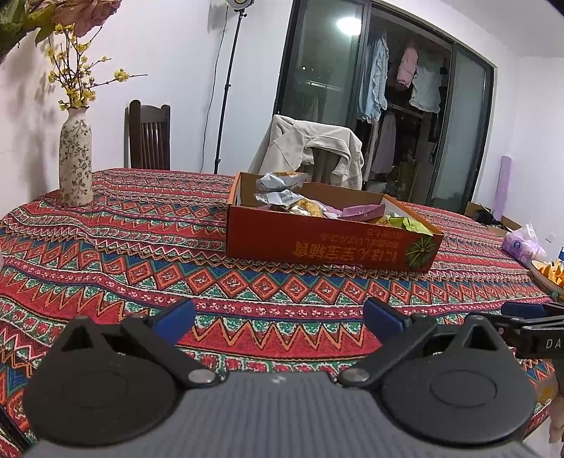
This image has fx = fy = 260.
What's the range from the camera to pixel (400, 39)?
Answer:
about 215.2 cm
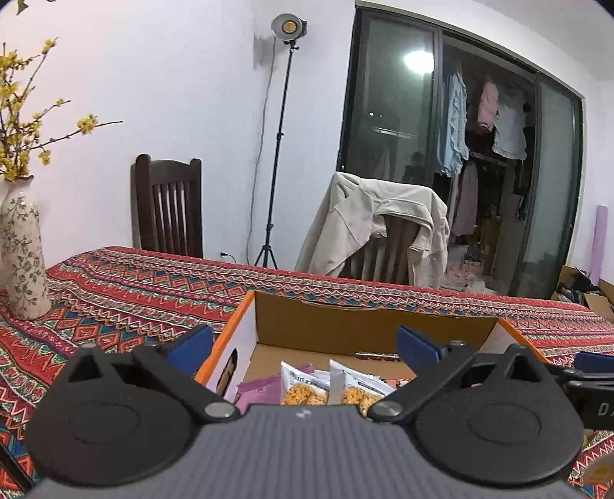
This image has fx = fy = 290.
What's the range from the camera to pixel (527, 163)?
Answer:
about 236.8 cm
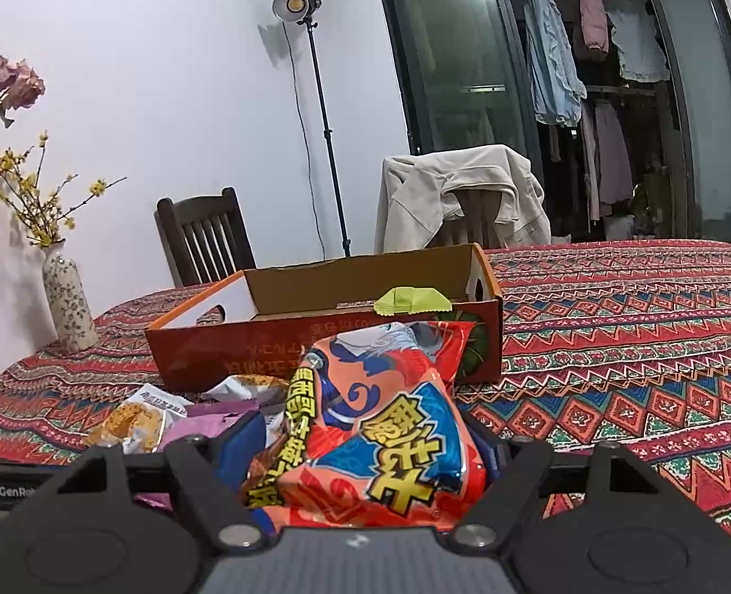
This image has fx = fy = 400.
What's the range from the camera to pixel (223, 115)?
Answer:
about 131.5 cm
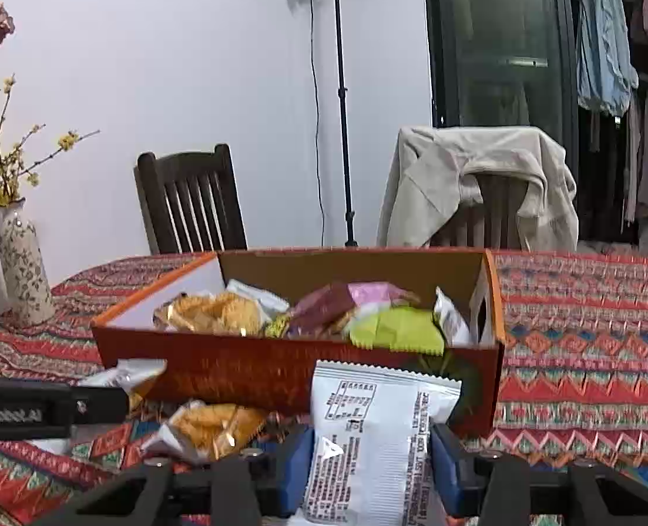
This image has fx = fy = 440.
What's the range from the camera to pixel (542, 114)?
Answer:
about 186.1 cm
